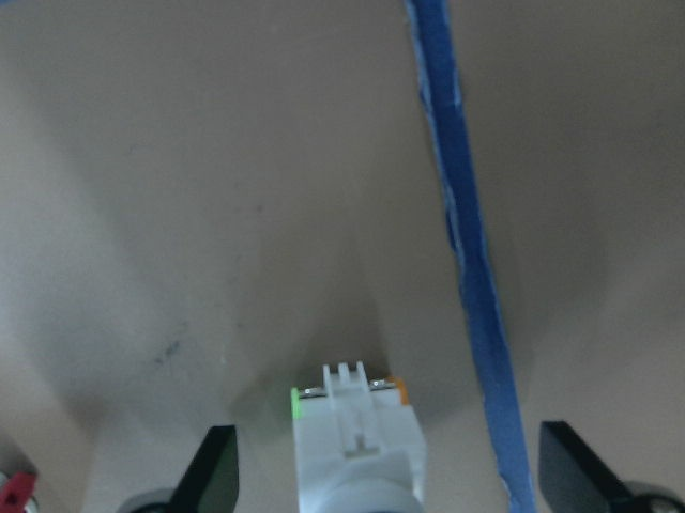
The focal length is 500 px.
Question: Tell me which of the spot at (x=271, y=389) and the spot at (x=20, y=239) is more distant from the lens. Answer in a sentence.
Answer: The spot at (x=271, y=389) is farther.

Question: Tell me the distance from the camera to the spot at (x=300, y=323). Tell me briefly.
Answer: Estimated at 13.4 cm.

Question: Taking depth into account, what's the distance between the spot at (x=376, y=185) and the spot at (x=658, y=370)? Answer in a sentence.
Answer: I'd say 11.4 cm.

Question: distance between the spot at (x=608, y=96) and the spot at (x=271, y=389)? Tell me briefly.
Answer: Around 11.8 cm.

Question: Depth estimate for the spot at (x=608, y=96), please. Tell me briefly.
Answer: 12.2 cm, roughly.

Question: Depth to the spot at (x=234, y=138), please. Tell me briefly.
Answer: Depth: 11.4 cm.

Question: Who's farther from the camera here, the spot at (x=376, y=185) or the spot at (x=658, y=370)? Tell me briefly.
Answer: Probably the spot at (x=658, y=370).

